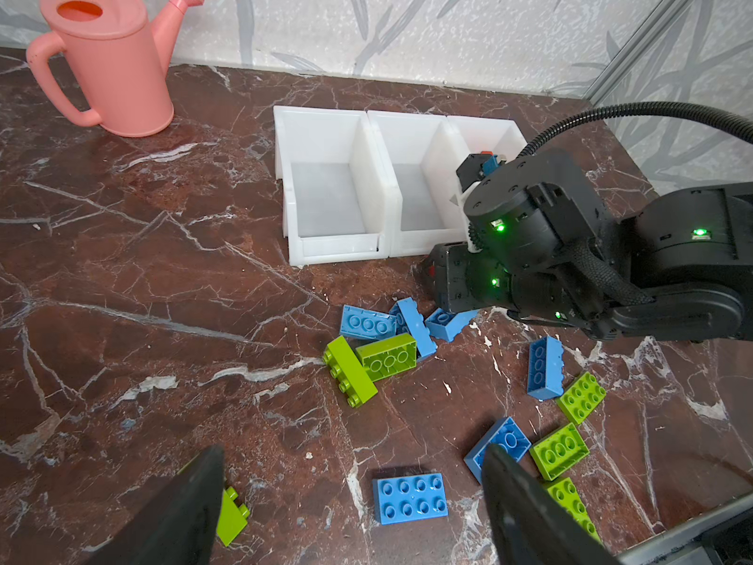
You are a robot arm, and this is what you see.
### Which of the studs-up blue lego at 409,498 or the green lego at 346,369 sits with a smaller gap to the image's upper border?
The green lego

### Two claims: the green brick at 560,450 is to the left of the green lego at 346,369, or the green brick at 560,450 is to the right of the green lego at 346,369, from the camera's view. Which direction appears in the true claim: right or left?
Right

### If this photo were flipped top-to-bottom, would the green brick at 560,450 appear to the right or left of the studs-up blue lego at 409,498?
Right

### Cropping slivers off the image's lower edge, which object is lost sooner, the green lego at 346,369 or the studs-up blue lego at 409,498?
The studs-up blue lego

